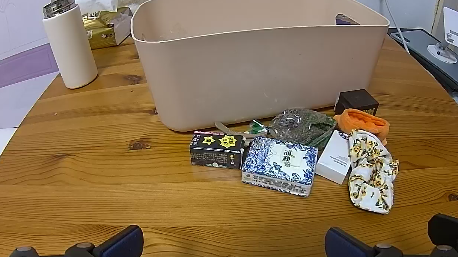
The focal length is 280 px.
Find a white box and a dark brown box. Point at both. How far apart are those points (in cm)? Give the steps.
White box: pixel (334, 158), depth ≈ 26.1 cm
Dark brown box: pixel (357, 103), depth ≈ 29.5 cm
Gap in the image plane ≈ 7.8 cm
Depth gap = 29.5 − 26.1 = 3.4 cm
Straight-line distance = √(gap in the image plane² + depth gap²) = √(7.8² + 3.4²) = 8.5 cm
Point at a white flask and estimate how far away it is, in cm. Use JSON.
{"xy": [70, 43], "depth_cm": 34.7}
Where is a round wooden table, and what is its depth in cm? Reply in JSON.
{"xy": [86, 187], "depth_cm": 26.2}
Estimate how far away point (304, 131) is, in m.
0.274
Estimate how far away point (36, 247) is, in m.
0.211
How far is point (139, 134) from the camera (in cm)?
31.6
